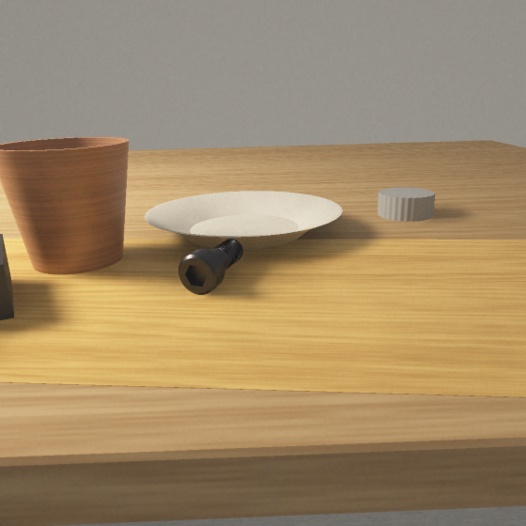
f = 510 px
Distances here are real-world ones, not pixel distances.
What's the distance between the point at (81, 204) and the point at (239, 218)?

Around 16.3 cm.

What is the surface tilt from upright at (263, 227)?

Around 90°.

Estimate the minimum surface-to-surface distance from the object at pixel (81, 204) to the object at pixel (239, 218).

Around 1.9 cm.

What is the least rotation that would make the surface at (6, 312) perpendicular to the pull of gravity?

Around 90°.

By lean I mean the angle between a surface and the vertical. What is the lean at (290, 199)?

Around 66°.

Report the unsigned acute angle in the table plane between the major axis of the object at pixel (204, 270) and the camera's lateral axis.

Around 69°.

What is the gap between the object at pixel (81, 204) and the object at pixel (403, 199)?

Around 22.3 cm.

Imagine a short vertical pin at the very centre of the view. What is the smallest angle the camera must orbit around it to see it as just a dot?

Around 71°.

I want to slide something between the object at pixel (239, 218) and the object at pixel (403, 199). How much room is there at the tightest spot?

Around 4.9 cm.

